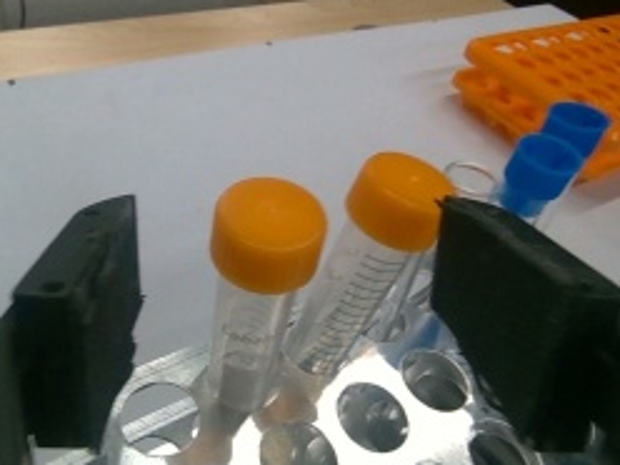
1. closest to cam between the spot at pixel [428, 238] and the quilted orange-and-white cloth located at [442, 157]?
No quilted orange-and-white cloth in view, so I can't say.
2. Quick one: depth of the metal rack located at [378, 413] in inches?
5 inches
